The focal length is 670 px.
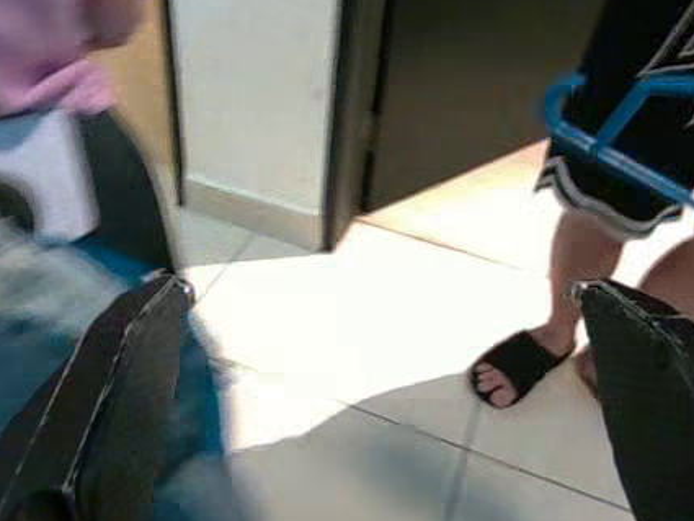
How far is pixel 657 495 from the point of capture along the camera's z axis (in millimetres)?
87

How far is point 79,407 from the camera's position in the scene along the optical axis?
76 millimetres

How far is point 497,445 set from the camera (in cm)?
113.4

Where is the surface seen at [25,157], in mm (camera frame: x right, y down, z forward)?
(-236, -76, 479)

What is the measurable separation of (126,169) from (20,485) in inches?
20.27

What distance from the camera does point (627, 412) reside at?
3.80 inches

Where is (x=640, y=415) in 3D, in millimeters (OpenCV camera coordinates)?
(40, 21, 92)

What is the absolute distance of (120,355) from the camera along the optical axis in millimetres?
83

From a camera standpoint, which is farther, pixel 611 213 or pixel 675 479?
pixel 611 213

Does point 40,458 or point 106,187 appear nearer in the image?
point 40,458

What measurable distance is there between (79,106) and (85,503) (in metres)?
0.47

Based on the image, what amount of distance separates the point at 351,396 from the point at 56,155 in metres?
0.80

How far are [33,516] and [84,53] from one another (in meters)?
0.47

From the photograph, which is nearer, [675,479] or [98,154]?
[675,479]

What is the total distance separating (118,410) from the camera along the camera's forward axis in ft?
0.26

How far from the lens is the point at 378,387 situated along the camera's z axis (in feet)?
3.98

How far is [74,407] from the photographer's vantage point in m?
0.08

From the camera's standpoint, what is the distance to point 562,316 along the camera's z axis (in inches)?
45.85

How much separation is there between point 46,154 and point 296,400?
2.541 ft

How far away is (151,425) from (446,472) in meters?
1.06

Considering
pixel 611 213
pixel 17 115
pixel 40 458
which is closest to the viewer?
pixel 40 458

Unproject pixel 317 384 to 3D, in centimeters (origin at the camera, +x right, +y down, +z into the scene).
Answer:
(-5.5, 22.1, 121.1)

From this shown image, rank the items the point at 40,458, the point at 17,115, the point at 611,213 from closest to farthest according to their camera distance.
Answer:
the point at 40,458 < the point at 17,115 < the point at 611,213
